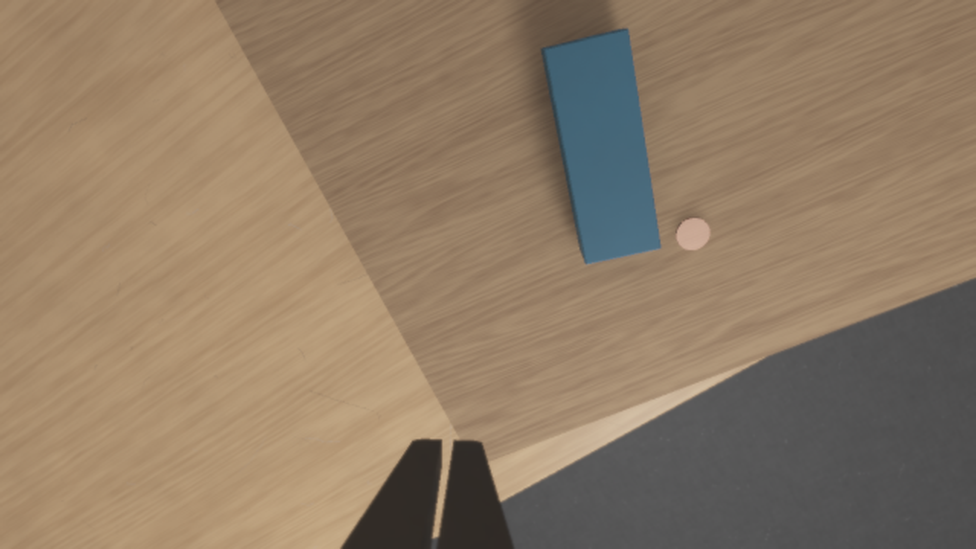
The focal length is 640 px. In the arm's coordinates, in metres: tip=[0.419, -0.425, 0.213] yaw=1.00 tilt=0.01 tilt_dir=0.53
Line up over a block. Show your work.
Block: pixel (603, 145)
Spot straight below the gripper: (481, 193)
Error right in the picture ≈ 0.061 m
Error up in the picture ≈ 0.032 m
Picture right, in the arm's axes = (cos(yaw), sin(yaw)) = (cos(1.00), sin(1.00)) = (0.540, 0.841)
Picture up, in the arm's axes = (-sin(yaw), cos(yaw)) = (-0.841, 0.540)
Move = error right × picture right + error up × picture up = 0.061 × (0.540, 0.841) + 0.032 × (-0.841, 0.540) = (0.006, 0.069) m
Target = tip + move = (0.419, -0.425) + (0.006, 0.069) = (0.425, -0.356) m
Length of the move = √(0.006² + 0.069²) = 0.069 m
Lined up before the move (within 0.02 m)? 0.069 ≥ 0.02, so no
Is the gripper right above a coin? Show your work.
Coin: pixel (693, 234)
Spot straight below the gripper: (481, 193)
Error right in the picture ≈ 0.121 m
Error up in the picture ≈ -0.021 m
Picture right, in the arm's axes = (cos(yaw), sin(yaw)) = (cos(1.00), sin(1.00)) = (0.540, 0.841)
Picture up, in the arm's axes = (-sin(yaw), cos(yaw)) = (-0.841, 0.540)
Move = error right × picture right + error up × picture up = 0.121 × (0.540, 0.841) + (-0.021) × (-0.841, 0.540) = (0.083, 0.090) m
Target = tip + move = (0.419, -0.425) + (0.083, 0.090) = (0.502, -0.335) m
Length of the move = √(0.083² + 0.090²) = 0.122 m
Lined up (within 0.02 m)? 0.122 ≥ 0.02, so no
